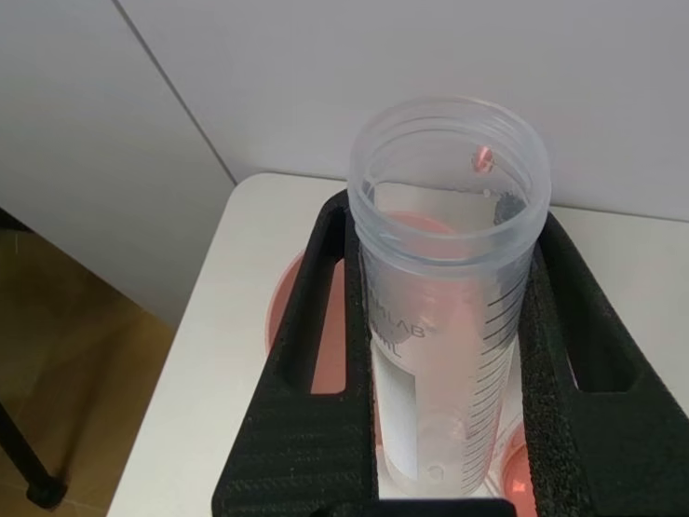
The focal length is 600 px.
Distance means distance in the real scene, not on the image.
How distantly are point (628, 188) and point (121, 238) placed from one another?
0.609 m

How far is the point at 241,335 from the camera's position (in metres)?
0.479

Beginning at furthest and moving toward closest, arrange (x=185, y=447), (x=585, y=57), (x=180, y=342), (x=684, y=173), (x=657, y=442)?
(x=180, y=342), (x=185, y=447), (x=684, y=173), (x=585, y=57), (x=657, y=442)

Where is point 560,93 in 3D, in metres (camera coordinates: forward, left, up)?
(0.347, -0.130, 0.099)

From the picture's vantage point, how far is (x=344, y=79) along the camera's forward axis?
385 millimetres

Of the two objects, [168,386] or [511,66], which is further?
[168,386]

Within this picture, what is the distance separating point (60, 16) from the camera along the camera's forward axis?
391 mm

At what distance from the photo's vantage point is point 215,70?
40.9cm

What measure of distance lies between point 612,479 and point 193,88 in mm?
422

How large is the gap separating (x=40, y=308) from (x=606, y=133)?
1380 mm

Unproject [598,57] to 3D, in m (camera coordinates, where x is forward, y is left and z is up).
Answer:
(0.314, -0.139, 0.110)

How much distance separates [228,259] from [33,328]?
1.094 m

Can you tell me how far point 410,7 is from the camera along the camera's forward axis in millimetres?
316

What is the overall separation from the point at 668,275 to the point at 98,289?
1281mm

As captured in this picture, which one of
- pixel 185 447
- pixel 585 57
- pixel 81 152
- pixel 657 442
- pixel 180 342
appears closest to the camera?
pixel 657 442

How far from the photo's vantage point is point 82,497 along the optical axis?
1209 millimetres

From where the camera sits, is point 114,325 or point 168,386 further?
point 114,325

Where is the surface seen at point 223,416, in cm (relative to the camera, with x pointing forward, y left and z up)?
(45.3, 8.7, -11.5)

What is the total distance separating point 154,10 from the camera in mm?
367

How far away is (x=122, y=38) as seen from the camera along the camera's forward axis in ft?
1.311

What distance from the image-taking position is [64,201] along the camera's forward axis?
0.715 meters

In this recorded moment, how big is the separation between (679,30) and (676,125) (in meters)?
0.078

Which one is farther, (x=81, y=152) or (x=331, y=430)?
(x=81, y=152)
